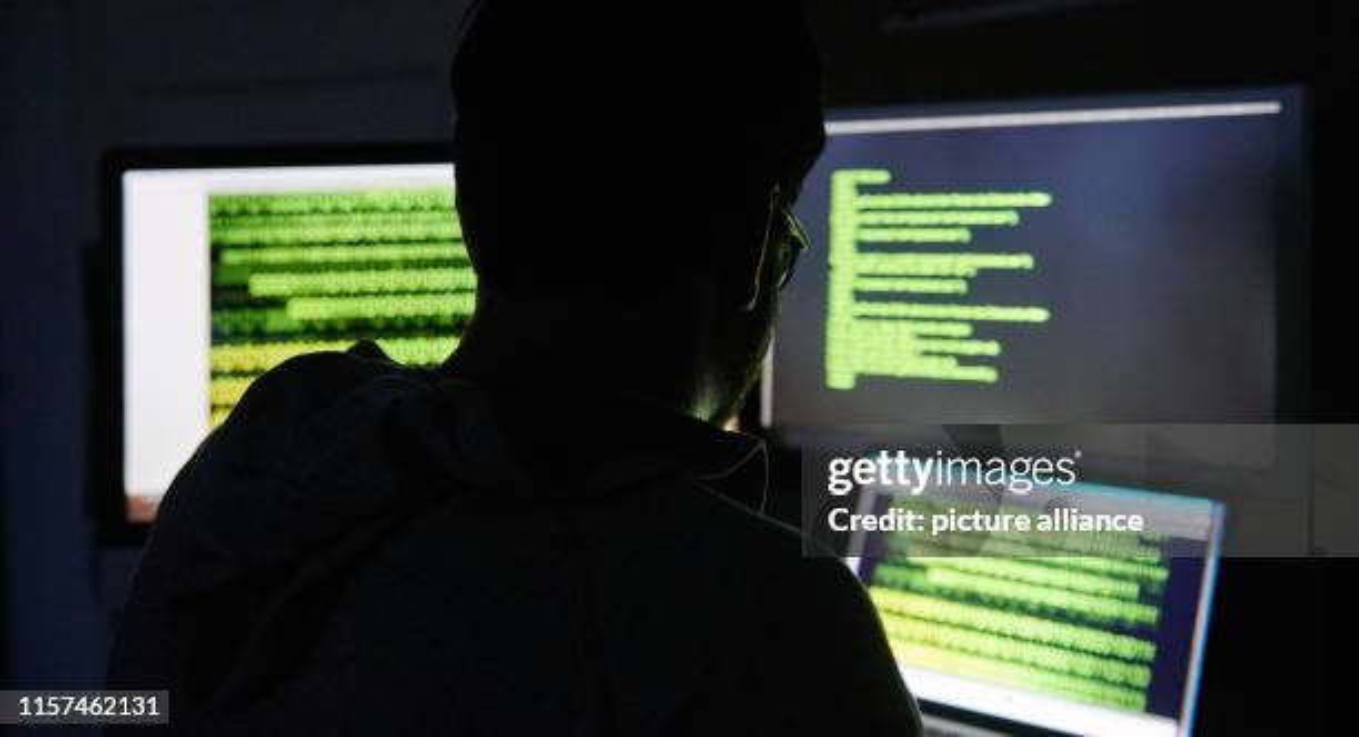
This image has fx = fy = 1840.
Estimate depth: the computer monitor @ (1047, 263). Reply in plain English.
Along the camera's viewing axis, the computer monitor @ (1047, 263) is 175 cm out.
